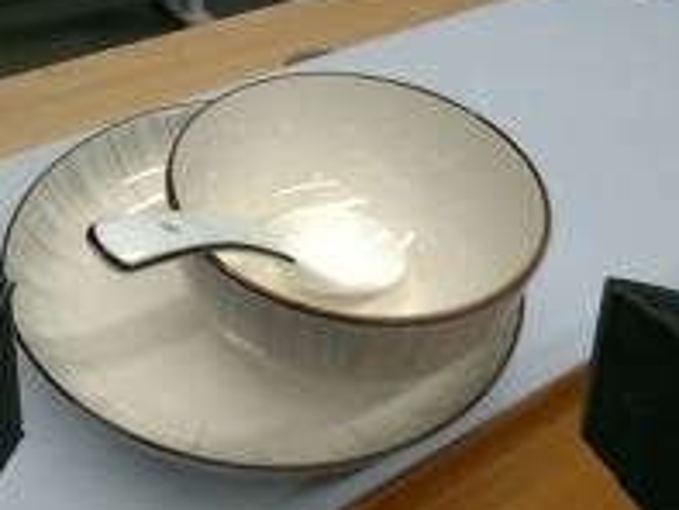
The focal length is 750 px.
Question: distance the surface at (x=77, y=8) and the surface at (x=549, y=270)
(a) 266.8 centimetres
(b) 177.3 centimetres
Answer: b

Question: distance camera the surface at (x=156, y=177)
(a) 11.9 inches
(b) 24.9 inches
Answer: a

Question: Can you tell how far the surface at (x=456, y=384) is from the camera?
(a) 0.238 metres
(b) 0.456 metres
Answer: a

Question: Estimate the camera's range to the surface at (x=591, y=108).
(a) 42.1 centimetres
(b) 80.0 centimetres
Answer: a

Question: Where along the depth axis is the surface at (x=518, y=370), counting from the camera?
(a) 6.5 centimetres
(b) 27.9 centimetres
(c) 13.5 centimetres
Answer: b

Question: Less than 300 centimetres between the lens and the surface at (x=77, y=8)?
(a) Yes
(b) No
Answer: a

